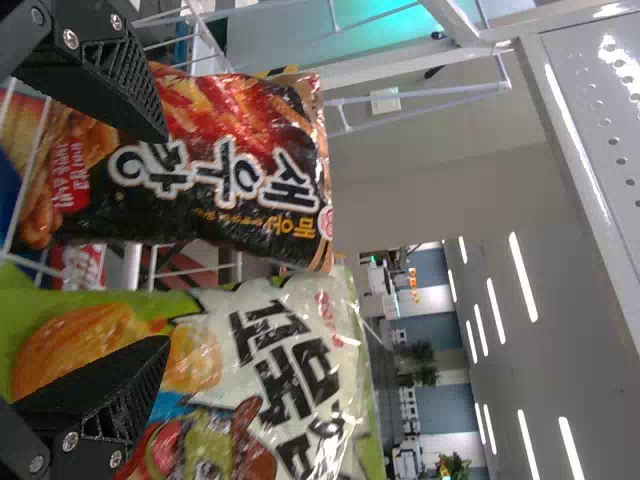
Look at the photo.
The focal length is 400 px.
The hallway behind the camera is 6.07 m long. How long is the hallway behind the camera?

6.07 m

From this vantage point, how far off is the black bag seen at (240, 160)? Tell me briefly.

Looks like 26.1 cm.

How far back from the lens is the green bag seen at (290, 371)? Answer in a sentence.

It's roughly 22.8 cm from the lens.

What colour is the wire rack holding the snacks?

White

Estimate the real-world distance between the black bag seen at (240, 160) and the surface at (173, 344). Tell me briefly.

Just about 12.2 cm.

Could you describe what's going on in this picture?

Two shiny snack bags with Korean writing sit in a white wire rack, with the black jaws of a gripper reaching in from the left. The view is turned on its side, and behind the rack is a large indoor room with plants and rows of bright lights overhead.

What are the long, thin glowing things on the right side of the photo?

Ceiling lights

